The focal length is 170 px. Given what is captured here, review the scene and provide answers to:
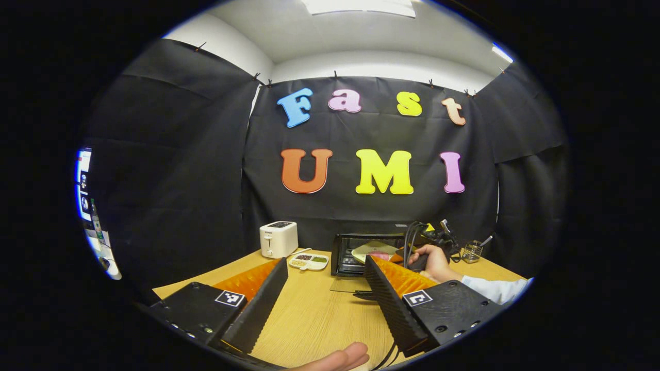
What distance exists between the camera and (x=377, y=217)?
2.758 feet

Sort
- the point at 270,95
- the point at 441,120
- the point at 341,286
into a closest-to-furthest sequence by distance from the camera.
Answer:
the point at 341,286 → the point at 441,120 → the point at 270,95

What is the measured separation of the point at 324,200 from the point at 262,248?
43.7 cm

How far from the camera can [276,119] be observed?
969mm

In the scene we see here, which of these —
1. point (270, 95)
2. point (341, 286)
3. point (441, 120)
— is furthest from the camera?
point (270, 95)

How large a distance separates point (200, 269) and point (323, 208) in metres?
0.819

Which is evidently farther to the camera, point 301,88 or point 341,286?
point 301,88

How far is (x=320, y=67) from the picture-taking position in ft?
3.402

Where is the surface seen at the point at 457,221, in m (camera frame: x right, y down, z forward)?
(0.776, 0.221, 0.743)

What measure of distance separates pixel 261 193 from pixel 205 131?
53.4 centimetres

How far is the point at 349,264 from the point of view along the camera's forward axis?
0.534 meters

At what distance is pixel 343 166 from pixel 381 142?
27.8cm

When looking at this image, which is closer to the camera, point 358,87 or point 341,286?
point 341,286

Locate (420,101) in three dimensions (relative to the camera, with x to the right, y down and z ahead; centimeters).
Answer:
(63.0, -68.0, 83.8)

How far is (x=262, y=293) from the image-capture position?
0.079 meters

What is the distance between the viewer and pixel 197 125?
0.585m

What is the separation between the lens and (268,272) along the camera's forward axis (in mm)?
110

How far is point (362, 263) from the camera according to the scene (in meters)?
0.533

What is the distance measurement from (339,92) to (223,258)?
1392 millimetres

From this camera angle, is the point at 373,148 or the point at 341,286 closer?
the point at 341,286

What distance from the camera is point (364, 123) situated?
90.4 cm

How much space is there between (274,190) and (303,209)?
0.717 feet

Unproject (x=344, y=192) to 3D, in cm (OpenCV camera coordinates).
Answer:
(9.1, 2.3, 88.6)
